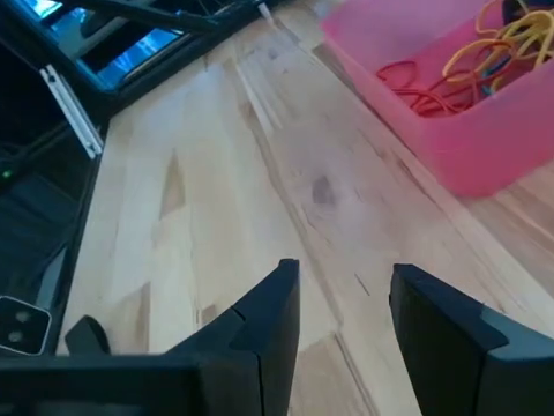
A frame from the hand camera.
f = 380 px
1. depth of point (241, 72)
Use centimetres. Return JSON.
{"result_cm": 49.8}
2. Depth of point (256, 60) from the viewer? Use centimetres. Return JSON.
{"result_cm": 49.7}
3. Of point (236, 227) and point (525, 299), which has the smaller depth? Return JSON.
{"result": "point (525, 299)"}
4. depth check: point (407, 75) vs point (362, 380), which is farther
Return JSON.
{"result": "point (407, 75)"}
